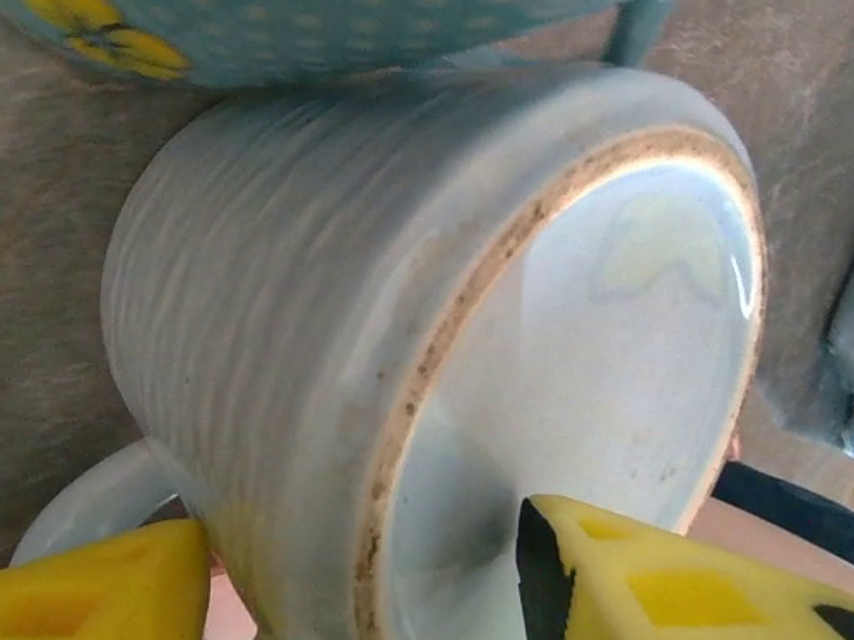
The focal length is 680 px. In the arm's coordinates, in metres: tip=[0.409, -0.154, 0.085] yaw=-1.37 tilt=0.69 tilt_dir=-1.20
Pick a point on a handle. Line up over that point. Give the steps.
Handle: pixel (96, 503)
Spot straight below the gripper: (361, 531)
Offset right in the picture ≈ -0.024 m
Offset up in the picture ≈ -0.011 m, after correcting for the viewing angle (in raw pixels, the point is above the landing spot)
Picture right, in the arm's axes = (cos(yaw), sin(yaw)) = (cos(-1.37), sin(-1.37)) = (0.199, -0.980)
Picture up, in the arm's axes = (-sin(yaw), cos(yaw)) = (0.980, 0.199)
Move = offset right × picture right + offset up × picture up = -0.024 × (0.199, -0.980) + (-0.011) × (0.980, 0.199) = (-0.016, 0.021) m
Goal = tip + move = (0.409, -0.154) + (-0.016, 0.021) = (0.393, -0.133) m
Length of the move = √((-0.016)² + 0.021²) = 0.026 m
Lined up before moving (within 0.02 m)? 0.026 ≥ 0.02, so no
